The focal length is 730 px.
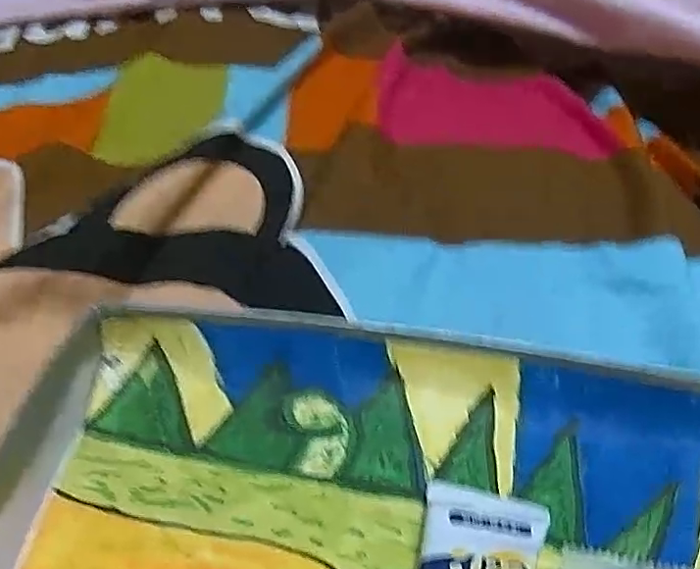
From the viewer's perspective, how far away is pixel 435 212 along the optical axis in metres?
0.36

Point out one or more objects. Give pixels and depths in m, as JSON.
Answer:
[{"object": "painted tray", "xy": [36, 475], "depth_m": 0.242}]

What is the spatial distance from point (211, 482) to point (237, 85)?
0.763 feet

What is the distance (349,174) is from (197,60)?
129 mm

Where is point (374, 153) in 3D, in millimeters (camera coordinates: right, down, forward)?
(11, -69, 377)

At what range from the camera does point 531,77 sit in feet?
1.52

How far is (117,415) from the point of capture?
0.912ft

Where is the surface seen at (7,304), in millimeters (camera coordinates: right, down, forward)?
(-142, 2, 279)

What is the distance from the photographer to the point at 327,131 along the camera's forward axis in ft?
1.27

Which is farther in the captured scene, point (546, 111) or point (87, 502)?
point (546, 111)

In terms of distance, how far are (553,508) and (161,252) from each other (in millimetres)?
203

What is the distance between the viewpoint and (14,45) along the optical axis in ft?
1.46

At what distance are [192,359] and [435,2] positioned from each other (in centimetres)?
29.7

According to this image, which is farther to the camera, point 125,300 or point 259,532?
point 125,300

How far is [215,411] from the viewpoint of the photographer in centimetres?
28.3

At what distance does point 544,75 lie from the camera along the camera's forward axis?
473 mm

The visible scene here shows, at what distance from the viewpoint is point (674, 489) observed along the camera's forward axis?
27.0cm

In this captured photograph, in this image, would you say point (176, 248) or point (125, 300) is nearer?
point (125, 300)
